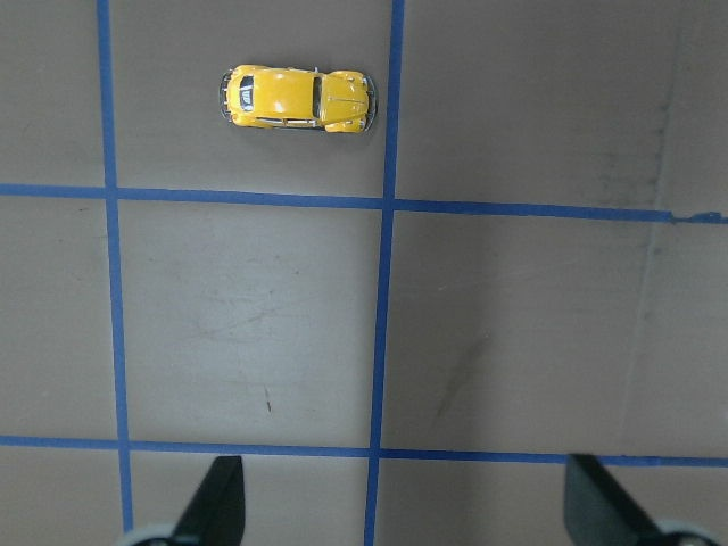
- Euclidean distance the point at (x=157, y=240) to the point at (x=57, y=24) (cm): 19.3
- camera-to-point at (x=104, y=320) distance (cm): 48.3
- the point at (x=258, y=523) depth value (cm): 52.8
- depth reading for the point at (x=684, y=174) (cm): 46.2
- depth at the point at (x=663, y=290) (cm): 48.4
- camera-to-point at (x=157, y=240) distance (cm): 46.9
